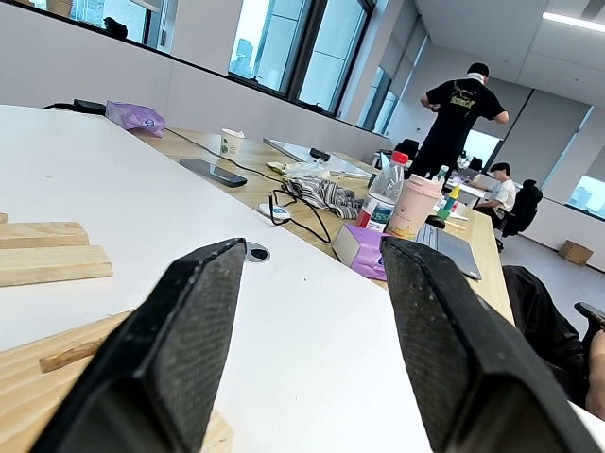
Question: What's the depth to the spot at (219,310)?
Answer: 7.9 cm

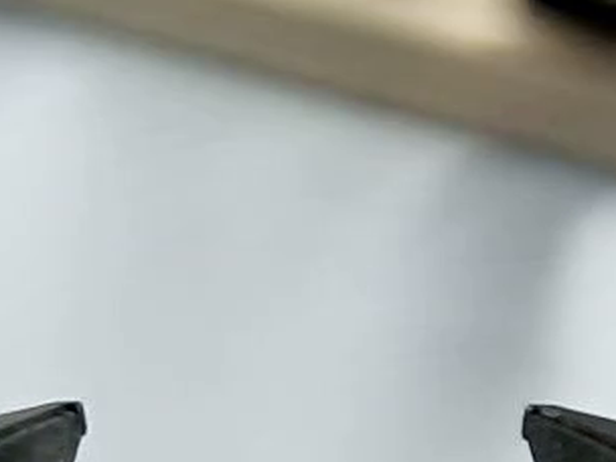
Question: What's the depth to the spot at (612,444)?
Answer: 7.4 cm

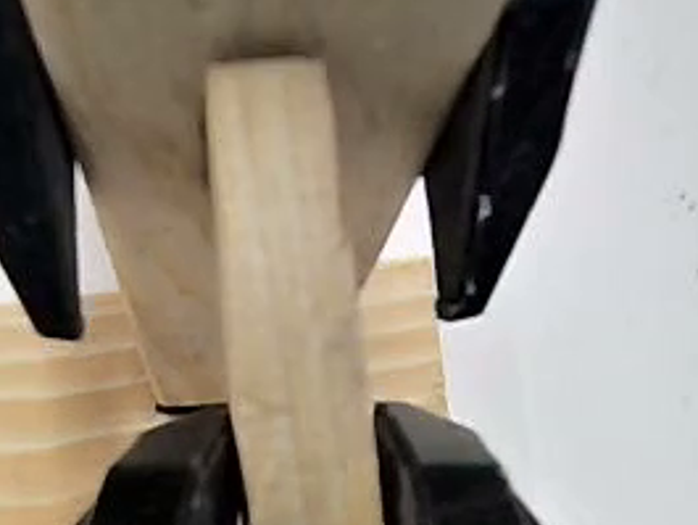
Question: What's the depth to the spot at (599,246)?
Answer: 22.2 cm

